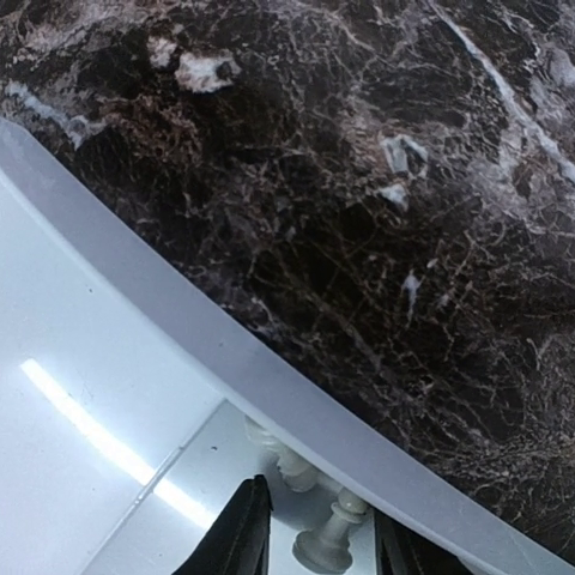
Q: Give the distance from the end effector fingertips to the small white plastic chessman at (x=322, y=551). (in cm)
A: 1.4 cm
